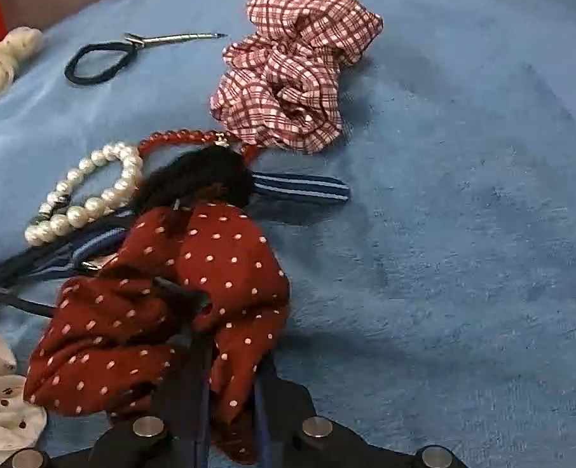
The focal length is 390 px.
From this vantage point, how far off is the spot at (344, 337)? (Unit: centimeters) 12.5 centimeters
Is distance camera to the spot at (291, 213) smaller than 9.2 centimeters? No
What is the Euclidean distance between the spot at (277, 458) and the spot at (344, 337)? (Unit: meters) 0.060 meters
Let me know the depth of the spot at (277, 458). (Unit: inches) 2.8 inches
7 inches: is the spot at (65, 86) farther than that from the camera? Yes
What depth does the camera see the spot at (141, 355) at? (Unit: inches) 3.9 inches
